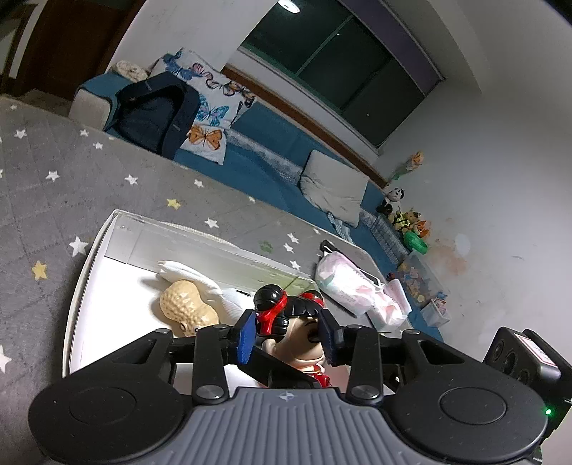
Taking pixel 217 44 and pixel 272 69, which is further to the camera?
pixel 272 69

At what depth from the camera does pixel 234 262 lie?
12.49 inches

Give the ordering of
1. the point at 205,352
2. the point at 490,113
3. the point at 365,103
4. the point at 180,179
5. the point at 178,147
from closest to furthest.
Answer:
1. the point at 205,352
2. the point at 180,179
3. the point at 178,147
4. the point at 490,113
5. the point at 365,103

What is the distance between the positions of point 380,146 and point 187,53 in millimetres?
2533

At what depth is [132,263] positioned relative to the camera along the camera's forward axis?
271 mm

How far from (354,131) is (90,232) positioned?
2.89 metres

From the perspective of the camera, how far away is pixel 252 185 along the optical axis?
59.55 inches

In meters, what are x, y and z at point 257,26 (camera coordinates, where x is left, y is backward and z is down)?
(0.273, -1.744, -2.027)

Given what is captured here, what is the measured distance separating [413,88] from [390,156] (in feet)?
3.12

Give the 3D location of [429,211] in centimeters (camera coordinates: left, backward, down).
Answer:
(-135.7, -228.0, -38.2)

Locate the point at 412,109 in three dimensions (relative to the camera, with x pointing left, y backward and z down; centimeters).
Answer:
(-155.0, -271.5, -177.4)

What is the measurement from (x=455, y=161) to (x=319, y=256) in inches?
93.57

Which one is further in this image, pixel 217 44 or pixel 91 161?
pixel 217 44

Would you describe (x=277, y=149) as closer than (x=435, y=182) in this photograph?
Yes

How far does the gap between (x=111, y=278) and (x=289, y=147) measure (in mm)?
1874

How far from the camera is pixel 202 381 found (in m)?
0.07

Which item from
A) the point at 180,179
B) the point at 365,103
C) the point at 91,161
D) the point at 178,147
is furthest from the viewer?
the point at 365,103

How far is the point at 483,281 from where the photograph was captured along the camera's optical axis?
1717 millimetres

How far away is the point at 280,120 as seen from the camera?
1769 mm

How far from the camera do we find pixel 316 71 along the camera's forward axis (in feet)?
7.31

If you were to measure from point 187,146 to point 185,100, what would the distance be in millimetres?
323

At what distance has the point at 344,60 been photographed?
2.18 meters

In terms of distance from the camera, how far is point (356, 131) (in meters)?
2.68
